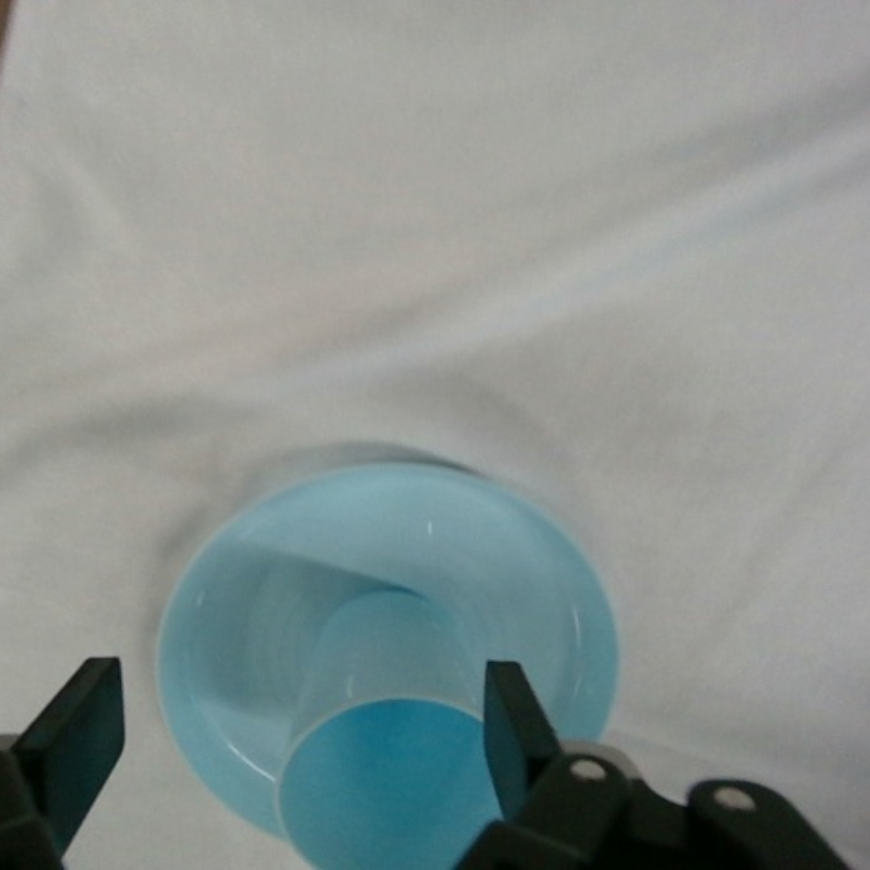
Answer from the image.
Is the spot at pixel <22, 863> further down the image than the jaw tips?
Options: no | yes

yes

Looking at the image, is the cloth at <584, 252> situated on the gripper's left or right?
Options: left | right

right

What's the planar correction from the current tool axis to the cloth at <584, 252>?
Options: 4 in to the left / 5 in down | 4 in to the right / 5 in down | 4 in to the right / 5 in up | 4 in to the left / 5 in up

4 in to the right / 5 in up

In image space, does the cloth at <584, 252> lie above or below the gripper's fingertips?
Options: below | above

above

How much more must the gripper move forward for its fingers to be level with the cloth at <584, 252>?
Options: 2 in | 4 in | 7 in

4 in

